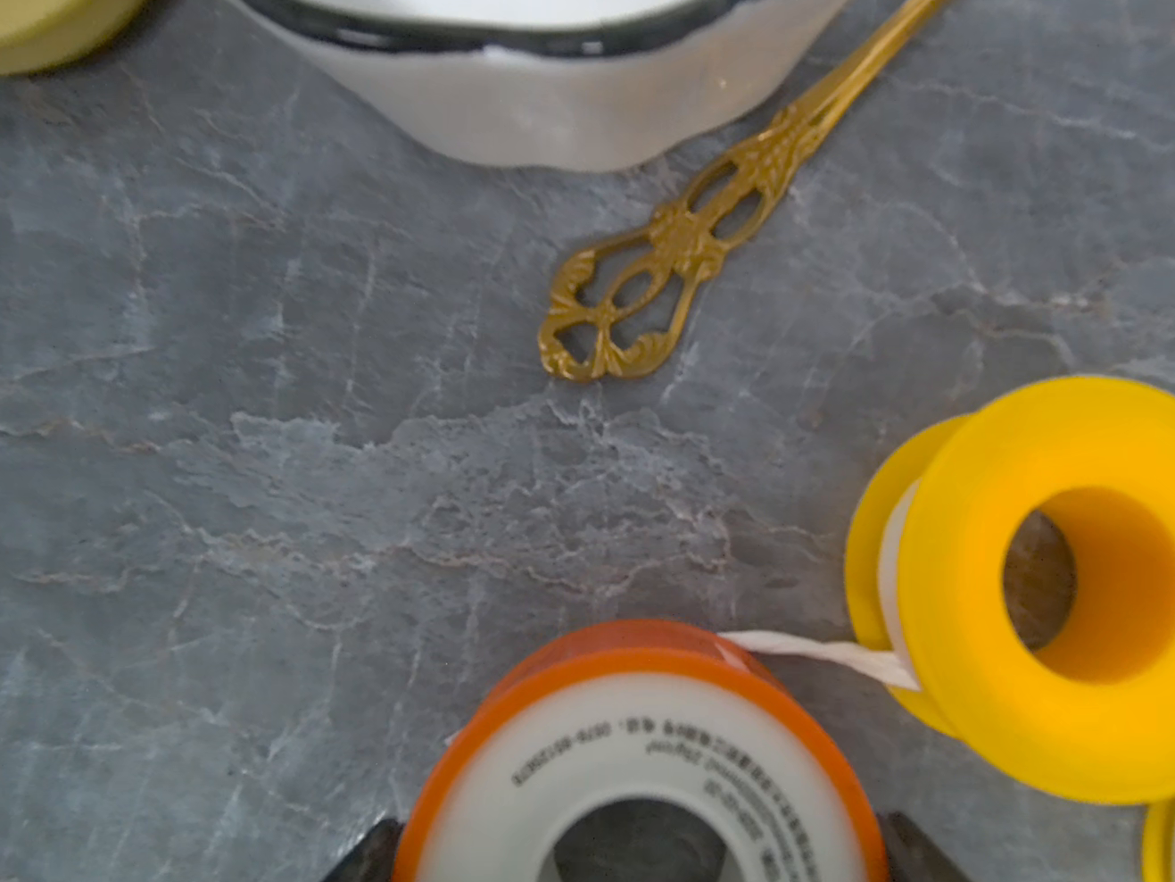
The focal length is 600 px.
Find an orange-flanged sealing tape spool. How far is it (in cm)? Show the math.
Pixel: (639, 711)
Opposite edges: (406, 826), (877, 826)
Size in the image = 877 - 406 = 471 px
Physical size ≈ 6.2 cm
Depth = focal length × physical size / size in the image = 600 × 6.2 / 471 = 7.9 cm
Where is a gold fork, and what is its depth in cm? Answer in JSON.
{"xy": [686, 242], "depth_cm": 11.3}
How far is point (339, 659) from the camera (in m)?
0.11
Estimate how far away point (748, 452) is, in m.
0.11
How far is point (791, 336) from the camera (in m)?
0.12
